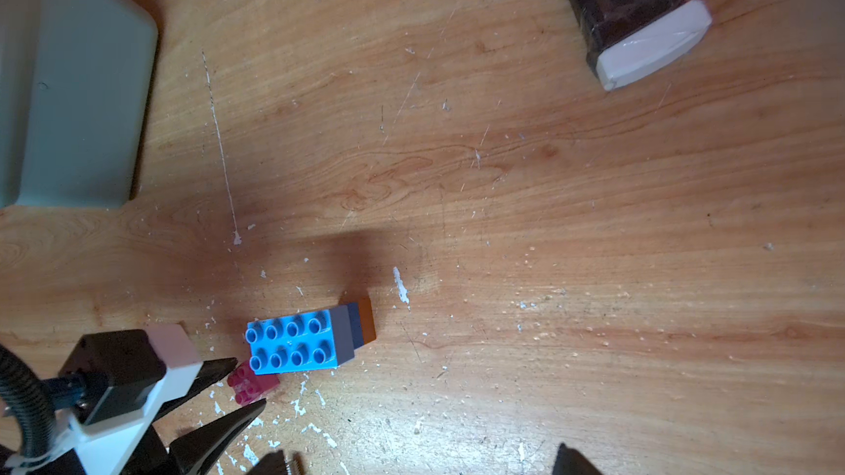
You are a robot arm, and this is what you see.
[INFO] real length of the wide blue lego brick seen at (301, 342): 65 millimetres
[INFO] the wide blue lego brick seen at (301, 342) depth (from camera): 195 millimetres
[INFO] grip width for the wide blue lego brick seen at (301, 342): 31 millimetres
